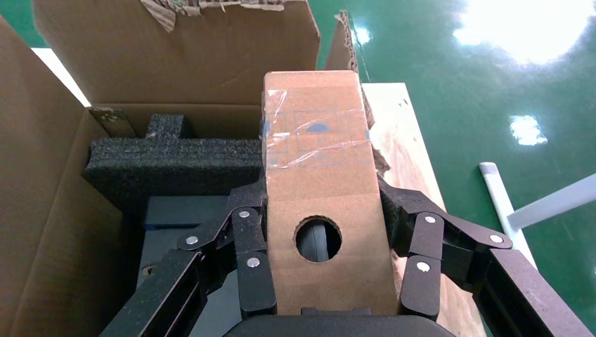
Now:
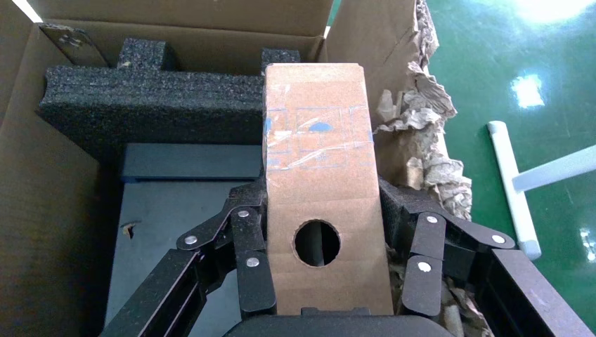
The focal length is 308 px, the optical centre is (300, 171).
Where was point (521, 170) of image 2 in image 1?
[516, 208]
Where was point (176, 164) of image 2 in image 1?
[190, 213]
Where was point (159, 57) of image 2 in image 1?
[178, 127]
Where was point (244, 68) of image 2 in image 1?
[246, 135]
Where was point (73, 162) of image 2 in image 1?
[104, 214]
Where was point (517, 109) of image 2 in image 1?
[507, 150]
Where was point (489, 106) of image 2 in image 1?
[479, 148]
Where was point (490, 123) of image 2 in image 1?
[482, 164]
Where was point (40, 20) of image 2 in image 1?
[89, 104]
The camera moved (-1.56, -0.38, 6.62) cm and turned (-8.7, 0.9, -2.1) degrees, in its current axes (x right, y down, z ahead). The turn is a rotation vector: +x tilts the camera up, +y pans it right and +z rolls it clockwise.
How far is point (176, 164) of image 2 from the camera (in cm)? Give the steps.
In image 1: (190, 213)
Lens distortion: small
Without the rotation = (190, 213) rotated by (8.7, -0.9, 2.1) degrees = (185, 162)
Shift in x = 185 − 176 = 9 px, too small to triangulate
Depth ≈ 34.4 cm
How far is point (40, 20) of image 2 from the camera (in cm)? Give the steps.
In image 1: (89, 104)
Lens distortion: small
Without the rotation = (89, 104) rotated by (8.7, -0.9, 2.1) degrees = (75, 43)
Shift in x = 75 − 40 = 35 px
Pixels from centre = 75 − 300 = -225 px
Depth = (focal length × move right − pixels from centre × move ahead) / shift = (308 × (-1.56) − (-225) × 6.62) / 35 = (-480.48 − (-1489.5)) / 35 = 1009.02 / 35 = 28.8 cm
